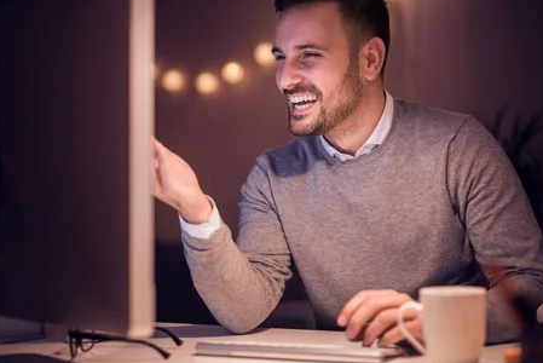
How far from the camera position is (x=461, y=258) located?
206cm

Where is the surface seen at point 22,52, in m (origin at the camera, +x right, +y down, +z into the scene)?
(-0.36, -0.19, 1.15)

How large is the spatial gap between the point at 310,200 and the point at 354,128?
0.25m

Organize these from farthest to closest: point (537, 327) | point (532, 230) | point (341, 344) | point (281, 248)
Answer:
point (281, 248) > point (532, 230) > point (341, 344) > point (537, 327)

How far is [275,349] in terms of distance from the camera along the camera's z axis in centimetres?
134

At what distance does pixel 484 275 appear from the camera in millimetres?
2234

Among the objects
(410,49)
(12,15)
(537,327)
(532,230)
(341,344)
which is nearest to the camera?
(537,327)

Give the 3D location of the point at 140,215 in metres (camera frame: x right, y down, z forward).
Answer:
(-0.15, 0.04, 0.92)

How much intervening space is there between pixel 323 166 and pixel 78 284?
48.9 inches

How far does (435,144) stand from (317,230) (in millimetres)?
386

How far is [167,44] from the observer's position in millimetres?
2741

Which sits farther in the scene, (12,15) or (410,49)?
(410,49)

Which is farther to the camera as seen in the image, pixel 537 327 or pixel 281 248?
pixel 281 248

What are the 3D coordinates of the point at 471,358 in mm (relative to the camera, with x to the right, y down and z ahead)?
(303, 269, 1203)

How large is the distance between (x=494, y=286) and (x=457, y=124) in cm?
48

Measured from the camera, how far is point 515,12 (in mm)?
2514

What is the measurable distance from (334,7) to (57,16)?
1338 millimetres

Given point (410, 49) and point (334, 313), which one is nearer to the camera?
point (334, 313)

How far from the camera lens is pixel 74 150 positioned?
1.03 m

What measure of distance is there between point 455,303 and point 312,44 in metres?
1.24

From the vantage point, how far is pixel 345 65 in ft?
7.59

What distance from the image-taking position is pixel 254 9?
2.68 m

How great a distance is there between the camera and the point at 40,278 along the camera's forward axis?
1108 mm
